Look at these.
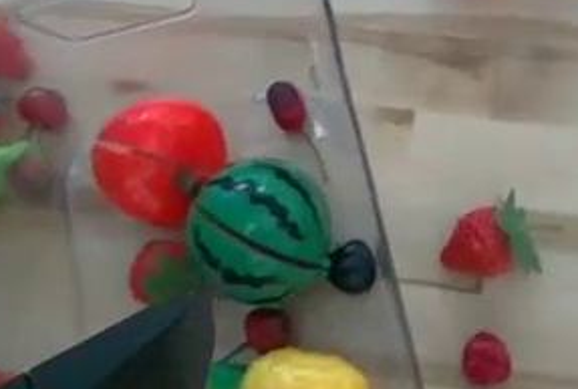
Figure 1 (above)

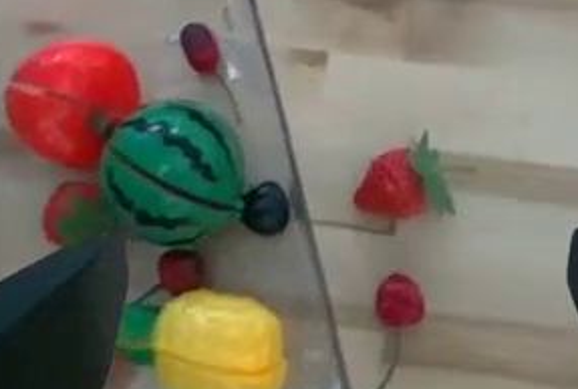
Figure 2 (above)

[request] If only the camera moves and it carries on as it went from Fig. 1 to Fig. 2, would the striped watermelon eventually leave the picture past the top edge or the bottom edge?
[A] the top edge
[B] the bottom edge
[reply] A
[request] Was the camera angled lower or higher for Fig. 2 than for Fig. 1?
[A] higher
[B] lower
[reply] B
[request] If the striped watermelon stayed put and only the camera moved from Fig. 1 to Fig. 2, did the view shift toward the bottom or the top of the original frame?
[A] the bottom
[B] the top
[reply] A
